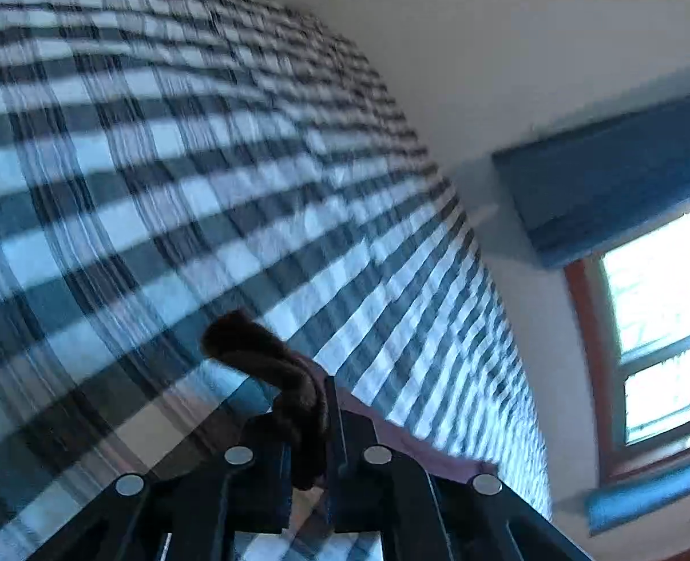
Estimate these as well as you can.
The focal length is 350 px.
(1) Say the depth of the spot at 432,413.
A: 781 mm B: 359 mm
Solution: B
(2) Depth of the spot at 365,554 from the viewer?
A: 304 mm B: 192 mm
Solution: B
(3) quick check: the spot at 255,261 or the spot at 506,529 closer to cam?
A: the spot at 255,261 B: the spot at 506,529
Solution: B
